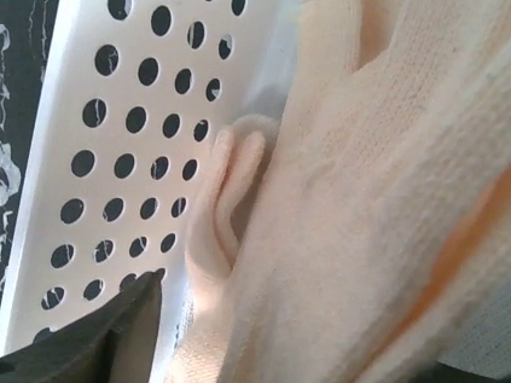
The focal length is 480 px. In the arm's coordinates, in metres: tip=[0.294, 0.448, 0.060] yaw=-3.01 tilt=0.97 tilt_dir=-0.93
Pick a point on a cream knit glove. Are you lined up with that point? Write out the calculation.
Cream knit glove: pixel (489, 102)
Where the gripper would land if it went straight down: (231, 282)
Gap right in the image ≈ 0.078 m
Gap up in the image ≈ 0.042 m
Image right, in the arm's axes = (cos(yaw), sin(yaw)) = (cos(-3.01), sin(-3.01)) = (-0.991, -0.131)
Image up, in the arm's axes = (-sin(yaw), cos(yaw)) = (0.131, -0.991)
Move = gap right · image right + gap up · image up = 0.078 · (-0.991, -0.131) + 0.042 · (0.131, -0.991) = (-0.072, -0.052) m
New position = tip + move = (0.294, 0.448) + (-0.072, -0.052) = (0.222, 0.396) m
Distance to move = √((-0.072)² + (-0.052)²) = 0.089 m
Lined up (within 0.02 m)? 0.089 ≥ 0.02, so no
